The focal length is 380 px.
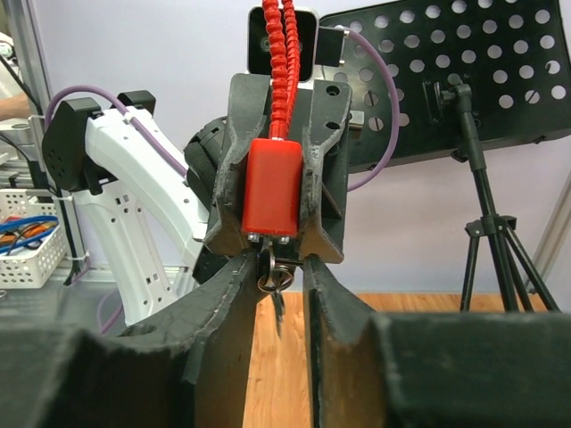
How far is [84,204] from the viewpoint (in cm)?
43.9

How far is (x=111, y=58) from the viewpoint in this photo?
25.73 inches

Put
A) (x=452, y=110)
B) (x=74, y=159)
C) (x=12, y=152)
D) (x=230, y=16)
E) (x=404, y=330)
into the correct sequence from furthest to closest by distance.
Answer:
(x=12, y=152)
(x=230, y=16)
(x=452, y=110)
(x=74, y=159)
(x=404, y=330)

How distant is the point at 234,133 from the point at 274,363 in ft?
1.803

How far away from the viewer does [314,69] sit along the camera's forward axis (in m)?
0.242

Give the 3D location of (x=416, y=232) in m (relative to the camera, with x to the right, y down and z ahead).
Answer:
(0.280, 0.039, 0.813)

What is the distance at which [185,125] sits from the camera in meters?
0.707

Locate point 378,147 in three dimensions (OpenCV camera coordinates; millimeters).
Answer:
(151, -107, 614)

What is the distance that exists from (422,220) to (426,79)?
0.304m

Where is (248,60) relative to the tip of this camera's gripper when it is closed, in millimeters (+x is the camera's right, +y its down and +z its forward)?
(-20, -111, 85)

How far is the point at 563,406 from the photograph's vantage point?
2.9 centimetres

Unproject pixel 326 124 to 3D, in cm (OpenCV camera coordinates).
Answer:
(2.0, -4.4, 18.6)

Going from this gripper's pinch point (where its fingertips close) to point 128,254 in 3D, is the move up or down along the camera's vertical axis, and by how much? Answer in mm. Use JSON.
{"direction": "down", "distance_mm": 31}

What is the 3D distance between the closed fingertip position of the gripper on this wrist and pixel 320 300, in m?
0.057

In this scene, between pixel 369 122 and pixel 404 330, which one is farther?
pixel 369 122

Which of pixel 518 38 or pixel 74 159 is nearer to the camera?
pixel 74 159

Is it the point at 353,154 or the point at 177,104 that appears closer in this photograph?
the point at 353,154

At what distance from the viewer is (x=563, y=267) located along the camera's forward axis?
0.808m

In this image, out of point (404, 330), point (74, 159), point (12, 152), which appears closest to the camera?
point (404, 330)

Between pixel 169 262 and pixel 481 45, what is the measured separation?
0.722m

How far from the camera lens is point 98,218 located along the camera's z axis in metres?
0.445

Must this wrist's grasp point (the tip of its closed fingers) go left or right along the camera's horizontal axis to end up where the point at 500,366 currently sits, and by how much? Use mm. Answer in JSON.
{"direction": "right", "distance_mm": 20}

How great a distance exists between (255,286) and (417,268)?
77.7 cm

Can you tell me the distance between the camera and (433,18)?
62.0 centimetres

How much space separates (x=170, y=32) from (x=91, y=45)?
13.6 cm

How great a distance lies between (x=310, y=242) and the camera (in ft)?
0.474

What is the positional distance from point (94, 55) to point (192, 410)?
2.388 feet
